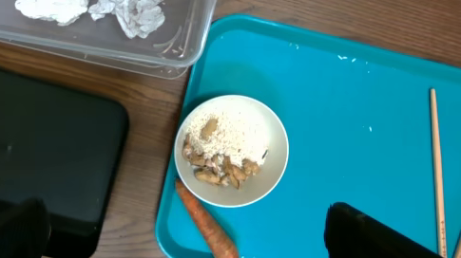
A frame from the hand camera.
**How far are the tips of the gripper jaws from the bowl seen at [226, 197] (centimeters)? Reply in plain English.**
Roughly 25.5 centimeters.

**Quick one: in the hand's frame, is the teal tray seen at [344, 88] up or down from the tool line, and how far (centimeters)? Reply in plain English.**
The gripper should go 7.2 centimeters down.

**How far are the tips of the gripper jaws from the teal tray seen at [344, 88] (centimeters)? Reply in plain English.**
Roughly 33.5 centimeters.

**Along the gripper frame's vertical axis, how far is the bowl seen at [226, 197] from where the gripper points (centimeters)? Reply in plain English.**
Go 16.7 centimeters down.

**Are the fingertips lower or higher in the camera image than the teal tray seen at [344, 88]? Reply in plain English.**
In the camera image, the fingertips appear lower than the teal tray seen at [344, 88].

